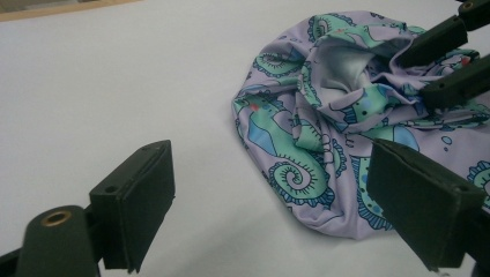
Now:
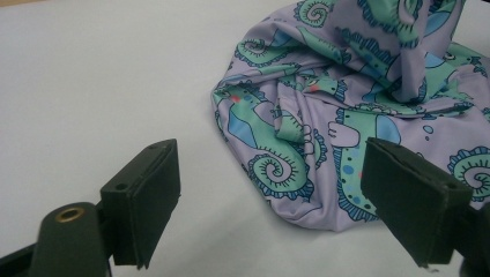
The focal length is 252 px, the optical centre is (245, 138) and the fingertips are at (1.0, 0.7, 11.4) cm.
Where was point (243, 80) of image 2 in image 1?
[262, 89]
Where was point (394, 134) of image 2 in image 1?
[412, 145]
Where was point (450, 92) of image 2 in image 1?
[468, 105]
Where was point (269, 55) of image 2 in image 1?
[287, 67]
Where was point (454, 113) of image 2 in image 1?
[473, 125]
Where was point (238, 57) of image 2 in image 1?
[257, 67]
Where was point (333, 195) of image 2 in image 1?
[353, 204]
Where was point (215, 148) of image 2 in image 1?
[235, 155]
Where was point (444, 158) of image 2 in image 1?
[463, 169]
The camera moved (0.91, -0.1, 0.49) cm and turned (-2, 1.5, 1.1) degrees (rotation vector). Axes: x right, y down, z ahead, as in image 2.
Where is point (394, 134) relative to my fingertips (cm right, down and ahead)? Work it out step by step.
Match in image 1: (412, 145)
Lens distortion: small
Without the rotation = (412, 145) rotated by (2, -1.5, -1.1) degrees = (403, 133)
Shift in x = 403 − 394 = 9 px, too small to triangulate
Estimated depth ≈ 16.1 cm
Right of the camera = (x − centre x) × depth / focal length = (394 − 245) × 16.1 / 252 = 9.5 cm
Down from the camera = (y − centre y) × depth / focal length = (134 − 138) × 16.1 / 252 = -0.3 cm
Offset = (right, down, depth) − fingertips = (9.5, -0.3, 16.1) − (1.0, 0.7, 11.4) = (8.5, -1.0, 4.7) cm
Between the fingers? no
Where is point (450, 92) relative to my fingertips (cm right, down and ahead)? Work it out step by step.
Match in image 1: (468, 105)
Lens distortion: small
Without the rotation = (468, 105) rotated by (2, -1.5, -1.1) degrees = (457, 93)
Shift in x = 457 − 450 = 7 px, too small to triangulate
Estimated depth ≈ 19.6 cm
Right of the camera ≈ 16.2 cm
Down from the camera ≈ -3.6 cm
Offset = (right, down, depth) − fingertips = (16.2, -3.6, 19.6) − (1.0, 0.7, 11.4) = (15.2, -4.3, 8.2) cm
Between the fingers? no
